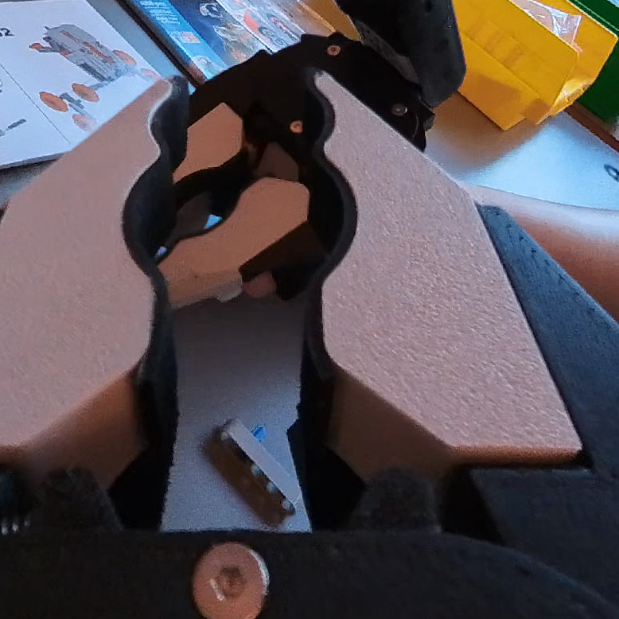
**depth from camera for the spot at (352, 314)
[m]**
I'd estimate 0.081 metres.

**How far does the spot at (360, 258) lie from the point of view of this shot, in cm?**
About 8.7 centimetres.

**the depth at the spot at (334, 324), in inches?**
Depth: 3.2 inches.

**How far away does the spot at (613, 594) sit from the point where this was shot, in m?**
Looks like 0.063 metres.

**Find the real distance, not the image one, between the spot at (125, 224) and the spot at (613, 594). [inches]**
Close to 2.6 inches.

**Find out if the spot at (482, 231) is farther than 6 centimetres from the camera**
yep

